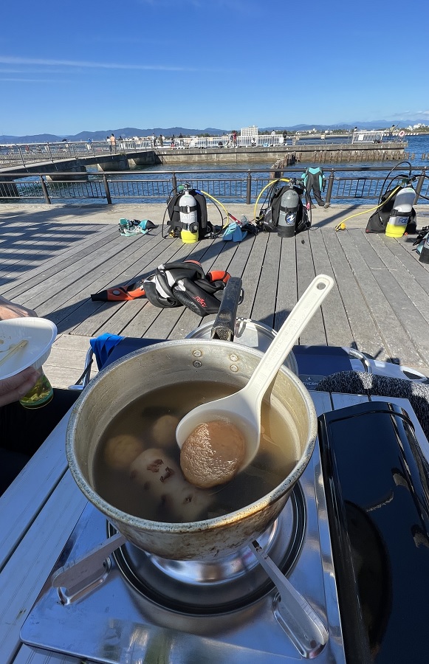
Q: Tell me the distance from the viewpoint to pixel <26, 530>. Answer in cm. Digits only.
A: 34.0
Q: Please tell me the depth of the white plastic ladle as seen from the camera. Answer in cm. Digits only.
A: 32.2
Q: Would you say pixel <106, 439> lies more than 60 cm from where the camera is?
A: No.
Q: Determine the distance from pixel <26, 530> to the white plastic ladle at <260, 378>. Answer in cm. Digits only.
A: 25.5
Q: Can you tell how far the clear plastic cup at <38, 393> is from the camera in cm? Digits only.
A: 51.1
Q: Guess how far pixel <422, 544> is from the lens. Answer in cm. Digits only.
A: 27.8
